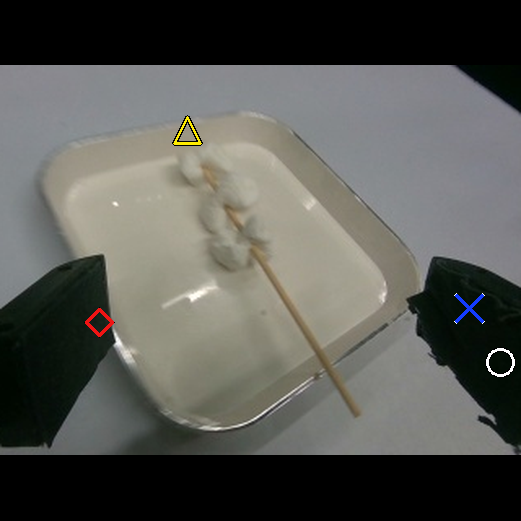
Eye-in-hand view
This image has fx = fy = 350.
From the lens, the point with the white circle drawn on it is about 0.069 m away.
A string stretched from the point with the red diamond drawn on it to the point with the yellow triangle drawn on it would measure 0.148 m.
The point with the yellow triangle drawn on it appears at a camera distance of 0.202 m.
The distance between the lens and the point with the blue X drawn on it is 0.076 m.
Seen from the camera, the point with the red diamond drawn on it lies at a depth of 0.085 m.
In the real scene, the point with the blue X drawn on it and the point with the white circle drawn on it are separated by 0.012 m, point to point.
